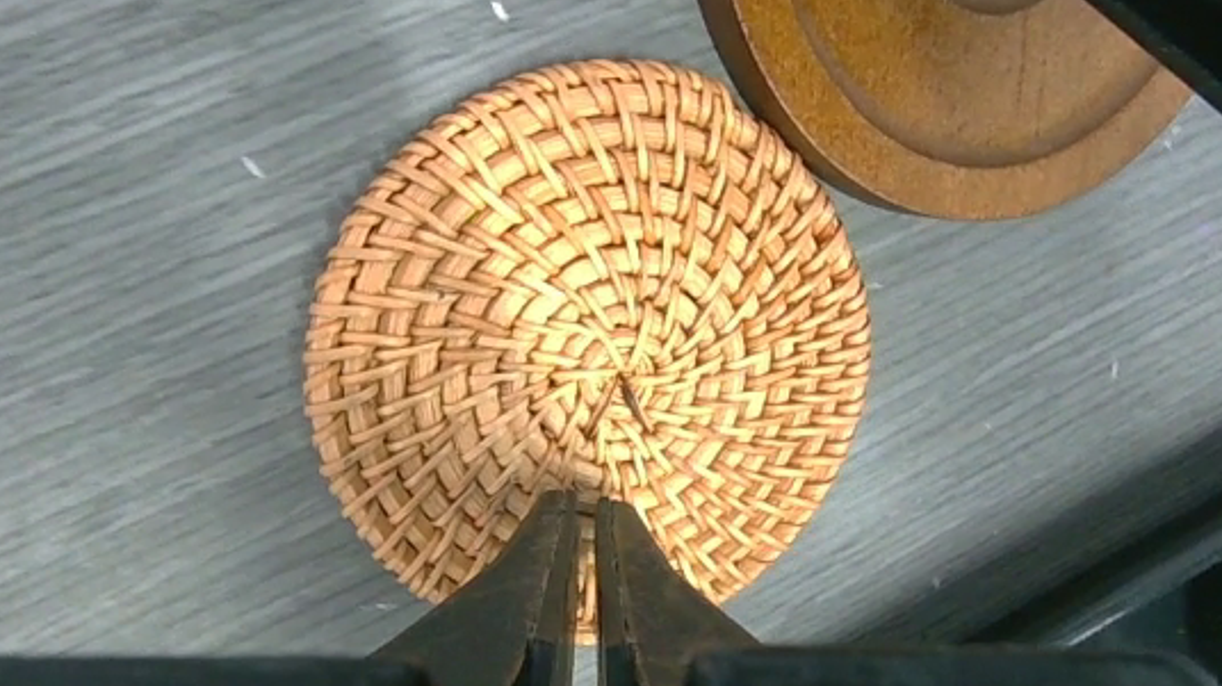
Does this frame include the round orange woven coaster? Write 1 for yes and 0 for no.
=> 1
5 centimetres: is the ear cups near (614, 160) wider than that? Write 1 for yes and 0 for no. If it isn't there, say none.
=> none
